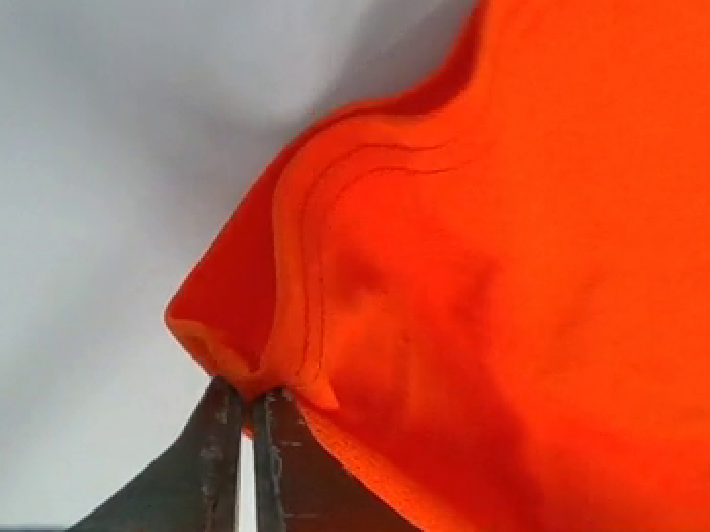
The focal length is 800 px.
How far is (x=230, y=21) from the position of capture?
0.557 feet

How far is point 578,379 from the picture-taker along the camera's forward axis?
9.42 inches

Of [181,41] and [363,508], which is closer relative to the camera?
[363,508]

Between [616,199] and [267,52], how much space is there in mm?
104

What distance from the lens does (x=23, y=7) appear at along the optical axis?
0.16 meters

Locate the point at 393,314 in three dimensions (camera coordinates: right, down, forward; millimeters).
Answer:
(9, 12, 210)

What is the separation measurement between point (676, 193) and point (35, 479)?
190 mm

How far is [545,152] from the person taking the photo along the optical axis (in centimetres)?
20.9

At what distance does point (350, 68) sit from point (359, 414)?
8.8 centimetres

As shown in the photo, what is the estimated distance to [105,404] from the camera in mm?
203

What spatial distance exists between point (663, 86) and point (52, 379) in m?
0.17

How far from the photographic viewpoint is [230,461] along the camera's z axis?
0.326 feet

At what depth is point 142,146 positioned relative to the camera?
176 millimetres

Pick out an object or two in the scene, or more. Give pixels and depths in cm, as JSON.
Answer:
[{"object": "cloth", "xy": [618, 254], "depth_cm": 22.8}]

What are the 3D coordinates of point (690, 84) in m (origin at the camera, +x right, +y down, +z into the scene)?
(0.083, -0.045, 0.212)

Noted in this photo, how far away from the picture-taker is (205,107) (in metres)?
0.18

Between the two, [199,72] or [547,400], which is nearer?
[199,72]

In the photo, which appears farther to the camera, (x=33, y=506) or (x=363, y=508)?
(x=33, y=506)
